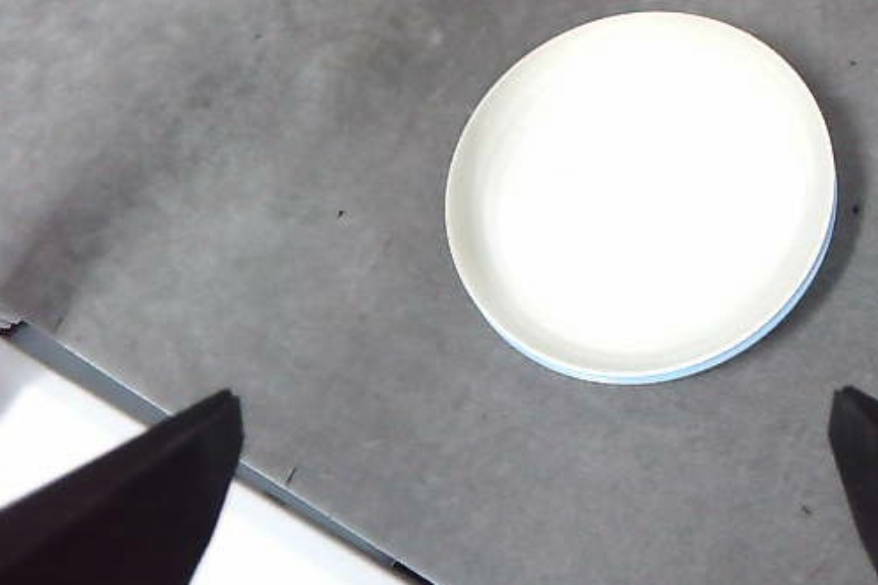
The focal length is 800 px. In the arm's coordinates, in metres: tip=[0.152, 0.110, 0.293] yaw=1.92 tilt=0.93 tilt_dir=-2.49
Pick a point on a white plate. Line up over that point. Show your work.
White plate: pixel (641, 195)
Going straight down, the gripper lands at: (758, 576)
Offset right in the picture ≈ -0.038 m
Offset up in the picture ≈ 0.189 m
Picture right, in the arm's axes = (cos(yaw), sin(yaw)) = (cos(1.92), sin(1.92)) = (-0.342, 0.940)
Picture up, in the arm's axes = (-sin(yaw), cos(yaw)) = (-0.940, -0.342)
Move = offset right × picture right + offset up × picture up = -0.038 × (-0.342, 0.940) + 0.189 × (-0.940, -0.342) = (-0.165, -0.100) m
New position = tip + move = (0.152, 0.110) + (-0.165, -0.100) = (-0.013, 0.010) m
Length of the move = √((-0.165)² + (-0.100)²) = 0.193 m
Lined up before the move (within 0.02 m)? 0.193 ≥ 0.02, so no
